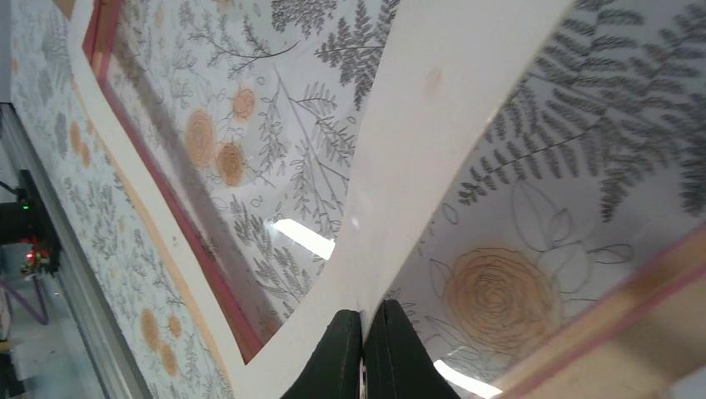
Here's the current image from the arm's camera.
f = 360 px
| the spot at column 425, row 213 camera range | 5.6 inches |
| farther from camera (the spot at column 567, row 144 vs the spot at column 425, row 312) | the spot at column 425, row 312 |
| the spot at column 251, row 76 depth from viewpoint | 8.1 inches |
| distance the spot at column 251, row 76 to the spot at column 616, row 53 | 6.8 inches |
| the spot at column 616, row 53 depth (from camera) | 4.0 inches |
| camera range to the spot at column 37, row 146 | 21.6 inches |
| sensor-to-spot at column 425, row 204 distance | 5.6 inches |
